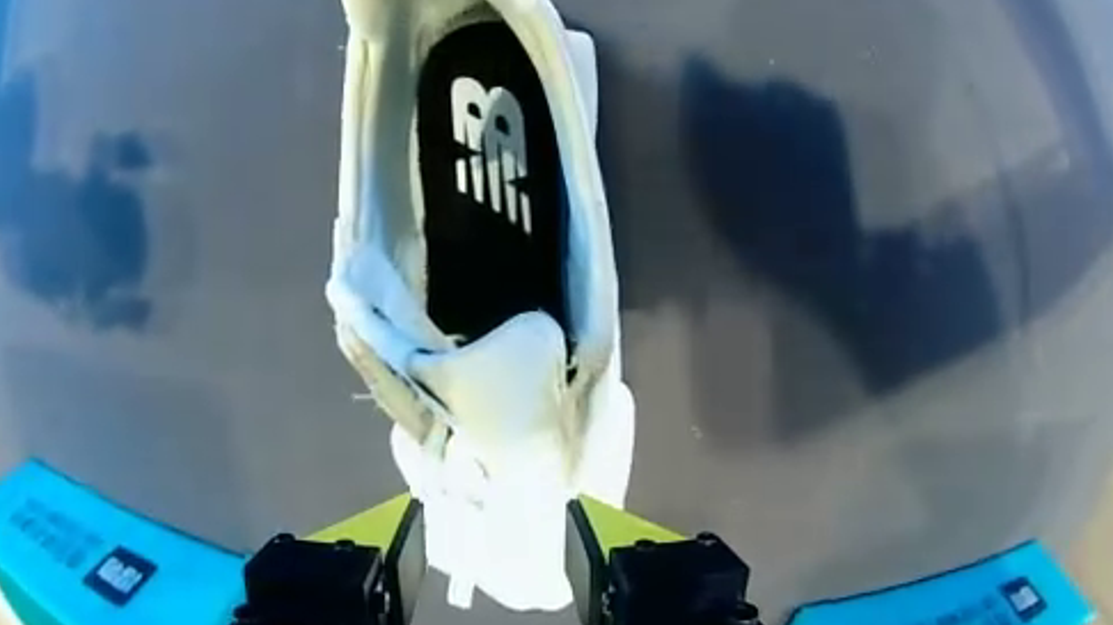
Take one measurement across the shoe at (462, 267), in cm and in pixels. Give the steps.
True size ≈ 8.1 cm
Endpoints: (329, 283), (611, 251)
Apparent size = sqrt((611 - 329)^2 + (283 - 251)^2) = 284 px
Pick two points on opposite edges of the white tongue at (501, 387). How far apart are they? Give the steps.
True size ≈ 3.8 cm
Endpoints: (447, 409), (564, 363)
Apparent size = sqrt((564 - 447)^2 + (409 - 363)^2) = 126 px
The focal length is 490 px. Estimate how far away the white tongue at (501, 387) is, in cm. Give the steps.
Depth = focal length * true size / apparent size = 490 * 3.8 / 126 = 14.8 cm
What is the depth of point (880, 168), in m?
0.184
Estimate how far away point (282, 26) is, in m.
0.207
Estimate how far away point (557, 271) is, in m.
0.181
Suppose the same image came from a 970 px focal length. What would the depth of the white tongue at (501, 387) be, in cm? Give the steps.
Depth = focal length * true size / apparent size = 970 * 3.8 / 126 = 29.3 cm
